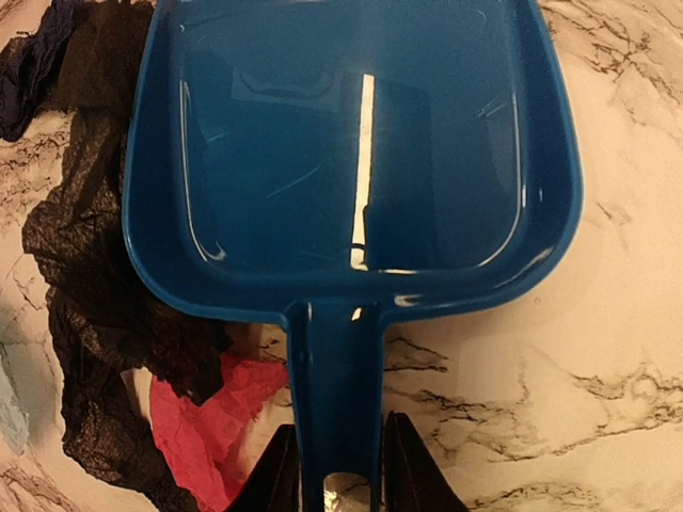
the point at x=177, y=266 observed depth	3.7 in
depth at the blue dustpan at x=352, y=160	3.9 in
depth at the point at x=238, y=233	4.0 in
the point at x=162, y=401 depth	3.5 in
